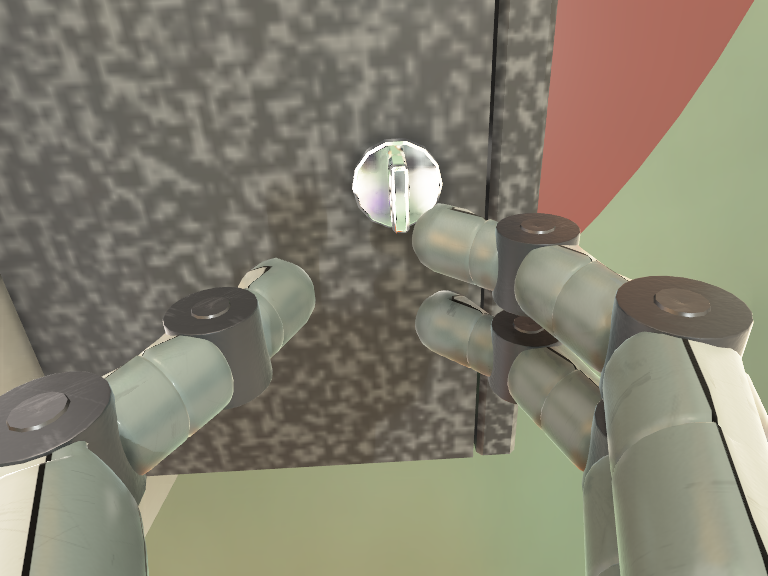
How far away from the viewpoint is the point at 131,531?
6.7cm

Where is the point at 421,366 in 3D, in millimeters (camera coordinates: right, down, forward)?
(18, 37, 247)

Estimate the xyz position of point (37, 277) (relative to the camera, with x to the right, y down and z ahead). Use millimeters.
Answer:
(-144, -4, 219)

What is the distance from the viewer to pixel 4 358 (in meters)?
0.217

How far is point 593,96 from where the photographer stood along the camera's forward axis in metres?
0.536

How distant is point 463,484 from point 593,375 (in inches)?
24.77

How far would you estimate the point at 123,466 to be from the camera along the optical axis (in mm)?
83

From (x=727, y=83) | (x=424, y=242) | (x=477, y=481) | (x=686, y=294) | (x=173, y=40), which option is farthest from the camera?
(x=477, y=481)

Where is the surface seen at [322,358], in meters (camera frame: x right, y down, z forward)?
(-0.028, 0.032, 0.243)

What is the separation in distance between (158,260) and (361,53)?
0.115m

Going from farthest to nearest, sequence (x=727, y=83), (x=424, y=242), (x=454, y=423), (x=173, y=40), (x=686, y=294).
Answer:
(x=727, y=83) → (x=454, y=423) → (x=173, y=40) → (x=424, y=242) → (x=686, y=294)

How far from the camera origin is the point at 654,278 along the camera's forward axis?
0.269 ft

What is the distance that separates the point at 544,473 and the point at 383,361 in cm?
52.4

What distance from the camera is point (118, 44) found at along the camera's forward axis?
17.9 cm

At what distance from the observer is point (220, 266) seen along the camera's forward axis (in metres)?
0.219

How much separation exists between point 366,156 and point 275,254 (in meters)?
0.057

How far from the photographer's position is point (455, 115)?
0.194m

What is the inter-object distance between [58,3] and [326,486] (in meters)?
0.615

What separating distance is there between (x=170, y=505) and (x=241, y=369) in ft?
2.241

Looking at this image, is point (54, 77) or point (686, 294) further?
point (54, 77)

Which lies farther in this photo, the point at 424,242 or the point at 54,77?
the point at 54,77

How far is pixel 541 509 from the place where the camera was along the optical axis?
69.8cm

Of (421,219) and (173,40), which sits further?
(173,40)
